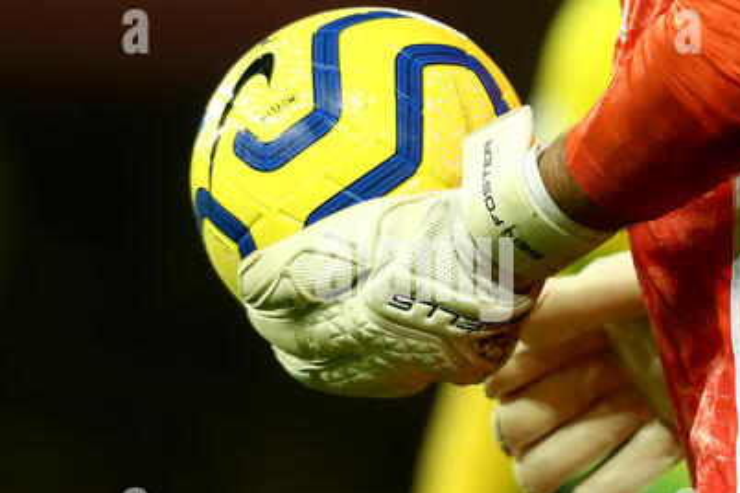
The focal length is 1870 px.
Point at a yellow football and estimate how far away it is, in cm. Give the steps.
Position in the image: (334, 126)
Endpoints: (194, 199), (481, 52)
Apparent size = √((481 - 194)² + (199 - 52)²) = 322 px
Physical size ≈ 22.5 cm
Depth = focal length · physical size / apparent size = 1870 · 22.5 / 322 = 130.7 cm
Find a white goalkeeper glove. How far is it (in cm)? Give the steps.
Position in the image: (416, 276)
Endpoints: (273, 346), (553, 203)
Apparent size = √((553 - 273)² + (346 - 203)²) = 314 px
Physical size ≈ 20.1 cm
Depth = focal length · physical size / apparent size = 1870 · 20.1 / 314 = 119.7 cm
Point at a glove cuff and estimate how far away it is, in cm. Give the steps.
Position in the image: (518, 201)
Endpoints: (481, 127), (556, 271)
Apparent size = √((556 - 481)² + (271 - 127)²) = 162 px
Physical size ≈ 9.9 cm
Depth = focal length · physical size / apparent size = 1870 · 9.9 / 162 = 114.3 cm
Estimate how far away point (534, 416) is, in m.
1.61
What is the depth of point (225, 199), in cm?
132.0
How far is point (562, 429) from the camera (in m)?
1.64
